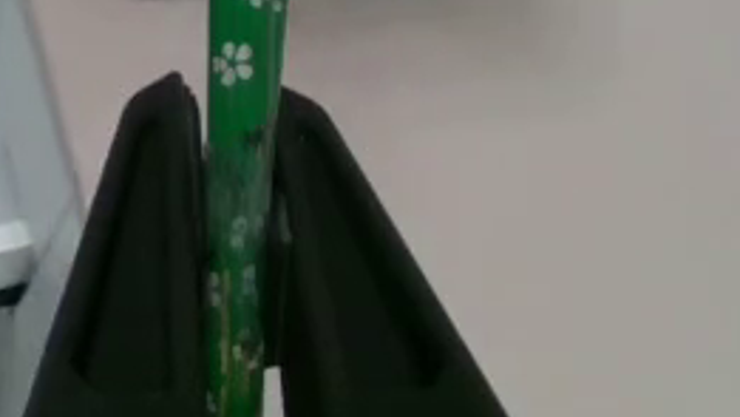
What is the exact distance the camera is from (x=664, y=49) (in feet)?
1.46

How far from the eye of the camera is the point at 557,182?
399 mm

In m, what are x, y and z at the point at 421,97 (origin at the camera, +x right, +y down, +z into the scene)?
(0.019, -0.044, 0.381)

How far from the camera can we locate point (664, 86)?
438 mm

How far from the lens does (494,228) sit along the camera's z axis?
1.246ft

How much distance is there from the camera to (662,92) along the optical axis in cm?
43.8

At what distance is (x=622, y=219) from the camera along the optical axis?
0.41 meters

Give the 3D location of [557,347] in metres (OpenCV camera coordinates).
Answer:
(0.068, 0.052, 0.378)

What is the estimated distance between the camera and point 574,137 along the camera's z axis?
1.343 feet

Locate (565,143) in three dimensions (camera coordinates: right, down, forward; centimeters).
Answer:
(7.8, -2.7, 40.6)

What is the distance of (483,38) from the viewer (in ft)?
1.32

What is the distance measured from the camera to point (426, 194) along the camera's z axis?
370 millimetres

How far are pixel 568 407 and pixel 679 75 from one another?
0.16m
